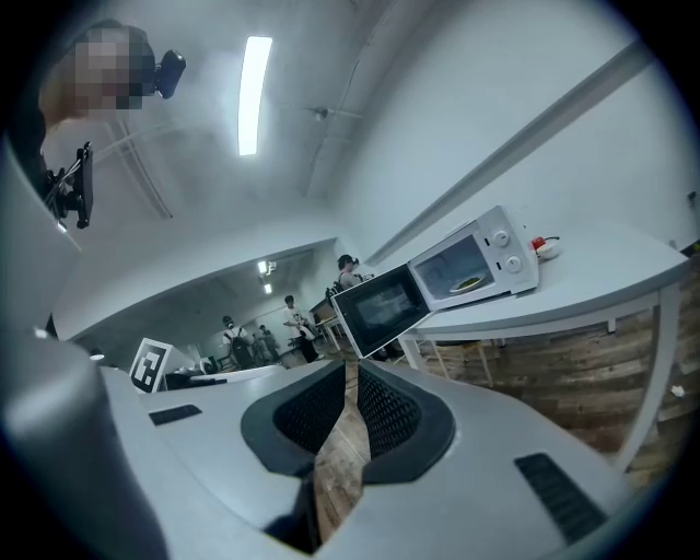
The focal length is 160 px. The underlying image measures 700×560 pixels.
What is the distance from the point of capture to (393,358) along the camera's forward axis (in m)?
2.011

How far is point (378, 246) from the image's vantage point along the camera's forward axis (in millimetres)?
2437

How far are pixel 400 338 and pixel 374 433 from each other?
0.745 meters

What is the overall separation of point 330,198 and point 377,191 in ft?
3.947

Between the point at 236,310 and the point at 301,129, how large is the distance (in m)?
4.596

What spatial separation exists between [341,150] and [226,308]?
4.811 meters

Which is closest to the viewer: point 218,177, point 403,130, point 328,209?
point 403,130

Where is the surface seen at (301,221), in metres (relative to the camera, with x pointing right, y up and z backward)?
(-0.865, 1.025, -2.725)

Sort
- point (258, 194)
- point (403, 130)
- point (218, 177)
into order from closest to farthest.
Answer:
point (403, 130) → point (218, 177) → point (258, 194)

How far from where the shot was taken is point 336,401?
9.2cm

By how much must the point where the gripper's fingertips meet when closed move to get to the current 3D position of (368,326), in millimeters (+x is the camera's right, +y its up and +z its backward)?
(67, -110, -464)

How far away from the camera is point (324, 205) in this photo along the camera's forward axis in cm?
304.1

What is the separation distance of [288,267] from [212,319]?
273.5 centimetres

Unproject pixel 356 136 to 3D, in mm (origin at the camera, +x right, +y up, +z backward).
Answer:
(69, 2043, -1909)

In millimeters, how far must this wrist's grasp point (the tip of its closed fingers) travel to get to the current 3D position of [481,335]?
488

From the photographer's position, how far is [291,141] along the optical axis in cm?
182.9

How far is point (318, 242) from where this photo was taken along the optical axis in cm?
280.3

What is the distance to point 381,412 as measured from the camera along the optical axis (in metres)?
0.078

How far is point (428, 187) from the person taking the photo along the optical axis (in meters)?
1.492

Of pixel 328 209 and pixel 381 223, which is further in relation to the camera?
pixel 328 209

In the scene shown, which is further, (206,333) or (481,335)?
(206,333)

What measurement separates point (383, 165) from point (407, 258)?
4.143 feet

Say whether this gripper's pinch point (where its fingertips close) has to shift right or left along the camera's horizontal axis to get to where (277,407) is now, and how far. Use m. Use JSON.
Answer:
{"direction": "left", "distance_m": 0.024}

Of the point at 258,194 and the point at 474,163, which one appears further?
the point at 258,194

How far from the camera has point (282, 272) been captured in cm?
471.7

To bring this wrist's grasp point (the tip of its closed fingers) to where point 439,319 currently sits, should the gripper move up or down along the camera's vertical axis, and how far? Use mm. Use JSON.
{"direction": "down", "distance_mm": 94}

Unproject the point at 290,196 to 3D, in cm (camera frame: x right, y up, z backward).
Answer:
(-111.7, 155.0, -276.0)
